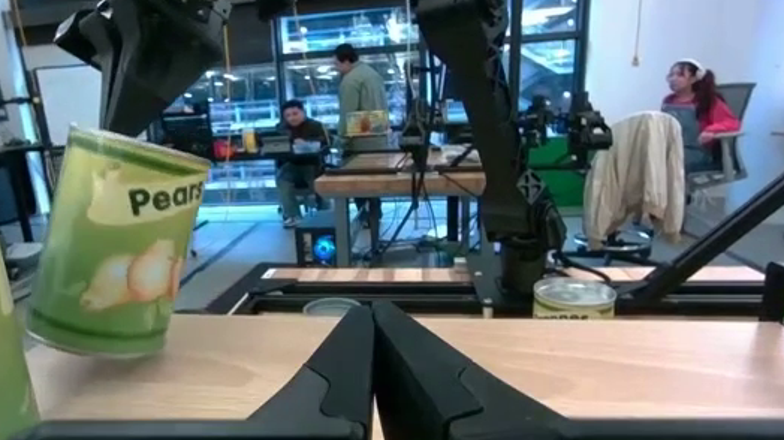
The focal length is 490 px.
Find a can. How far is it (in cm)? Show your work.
Pixel: (115, 243)
Opposite edges: (88, 354), (142, 141)
Apparent size = sqrt((142 - 88)**2 + (354 - 141)**2) = 220 px
Actual size ~ 9.4 cm
Distance from the camera = focal length * actual size / apparent size = 490 * 9.4 / 220 = 20.9 cm
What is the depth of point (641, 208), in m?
2.888
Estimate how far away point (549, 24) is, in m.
3.989
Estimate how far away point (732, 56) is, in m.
3.510
